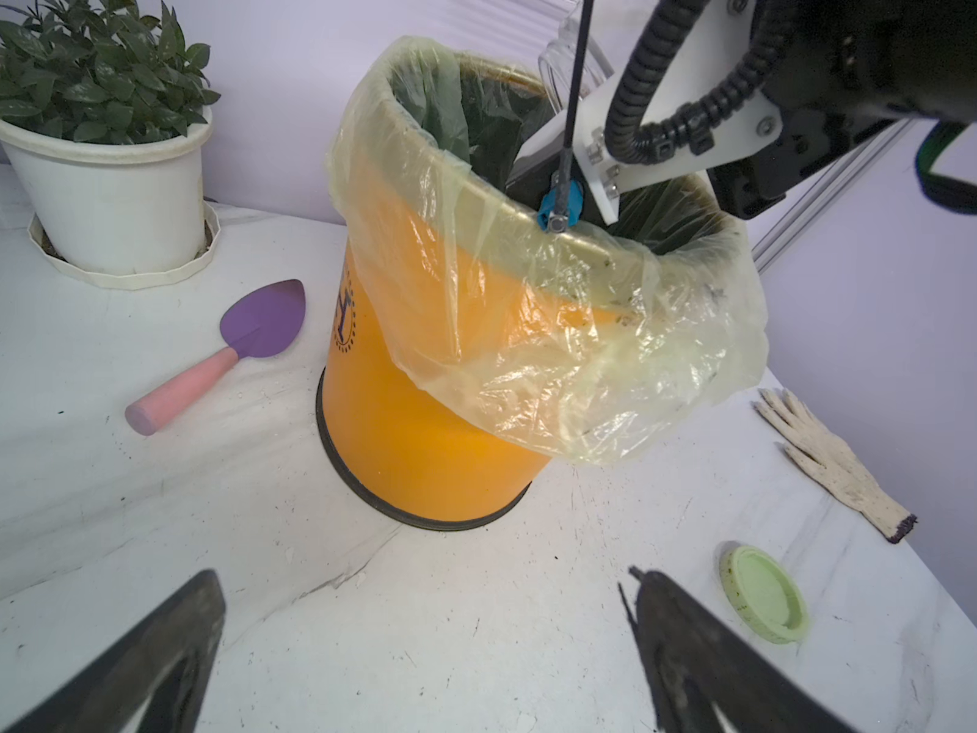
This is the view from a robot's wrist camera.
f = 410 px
In the frame, is the purple trowel right or left of the jaws? Answer: left
Camera stays still; the pink handle moves. Right or left to be horizontally centred? Answer: right
Will the fingertips go beyond the purple trowel if the gripper is pushed forward 60 cm? Reply YES or NO. Answer: YES
